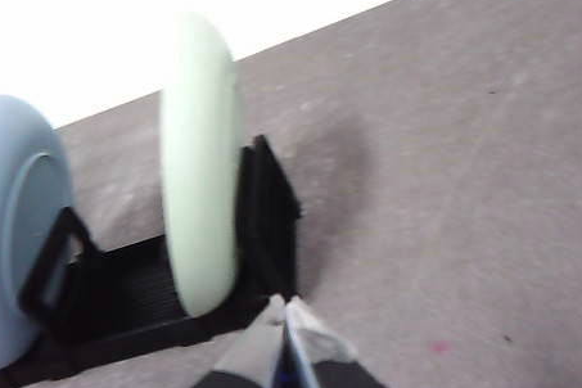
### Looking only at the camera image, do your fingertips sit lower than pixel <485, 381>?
No.

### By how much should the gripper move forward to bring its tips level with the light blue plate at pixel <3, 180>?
Looks like 8.7 in.

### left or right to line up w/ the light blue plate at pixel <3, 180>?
Going by the photo, left.

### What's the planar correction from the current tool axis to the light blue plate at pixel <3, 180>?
You'd move 6.8 in to the left and 1.6 in down.

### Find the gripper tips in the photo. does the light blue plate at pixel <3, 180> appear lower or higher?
The light blue plate at pixel <3, 180> is higher in the photo.

